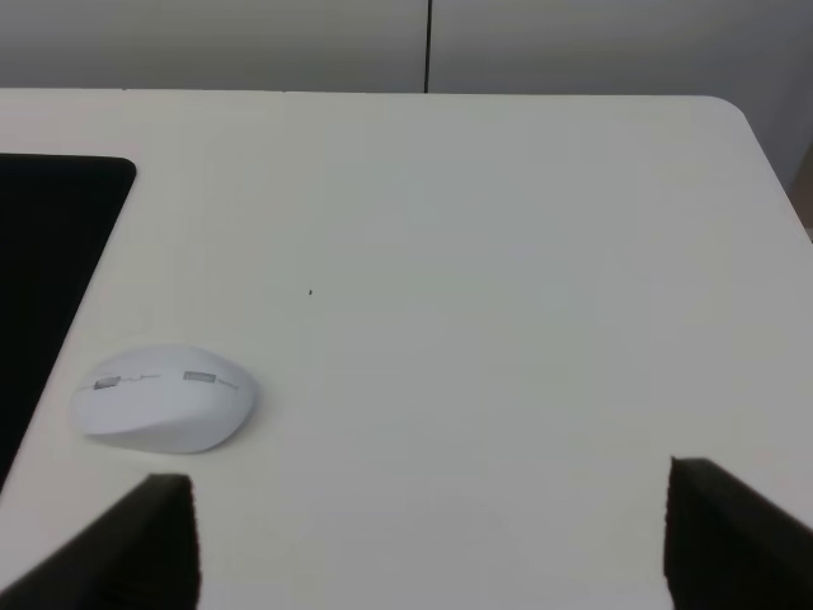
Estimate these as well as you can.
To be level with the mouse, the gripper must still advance 9 in.
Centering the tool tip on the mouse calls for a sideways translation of 5 in left.
